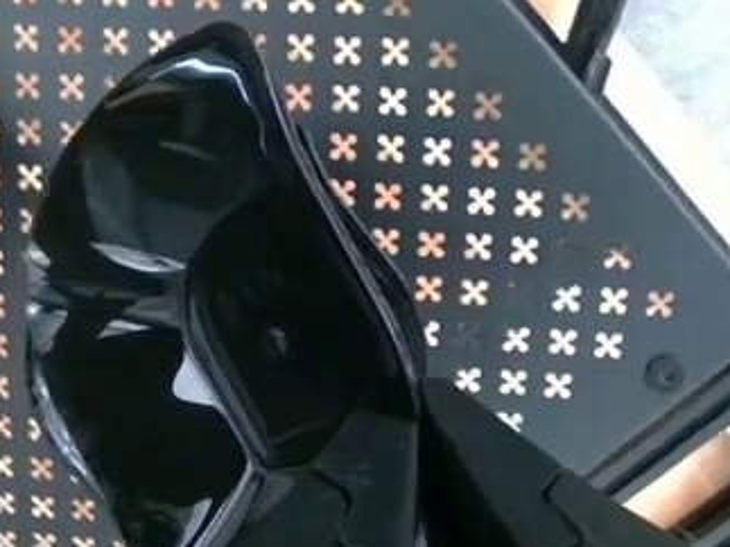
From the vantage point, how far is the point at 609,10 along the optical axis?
0.269 metres

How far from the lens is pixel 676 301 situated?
0.179 metres

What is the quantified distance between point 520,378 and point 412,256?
0.041m

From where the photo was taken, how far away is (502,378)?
0.608 ft

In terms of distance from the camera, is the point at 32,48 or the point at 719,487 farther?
the point at 719,487

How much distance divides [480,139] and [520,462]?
0.112 metres

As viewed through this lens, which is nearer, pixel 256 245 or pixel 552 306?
pixel 256 245

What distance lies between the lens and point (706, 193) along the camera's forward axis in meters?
0.315

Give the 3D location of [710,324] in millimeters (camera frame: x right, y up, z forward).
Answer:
(84, -12, 179)

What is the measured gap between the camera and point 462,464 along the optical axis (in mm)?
77

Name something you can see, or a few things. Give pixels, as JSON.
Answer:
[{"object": "wavy-rimmed plate", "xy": [195, 301]}]

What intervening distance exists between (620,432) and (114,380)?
124mm

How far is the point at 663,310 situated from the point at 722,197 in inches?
6.47

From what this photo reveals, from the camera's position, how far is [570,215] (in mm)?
177

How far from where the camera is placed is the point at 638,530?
0.063 metres

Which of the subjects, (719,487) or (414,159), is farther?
(719,487)

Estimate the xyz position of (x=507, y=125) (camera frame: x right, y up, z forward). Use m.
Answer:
(0.034, 0.035, 0.174)

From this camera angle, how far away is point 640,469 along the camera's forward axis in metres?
0.329
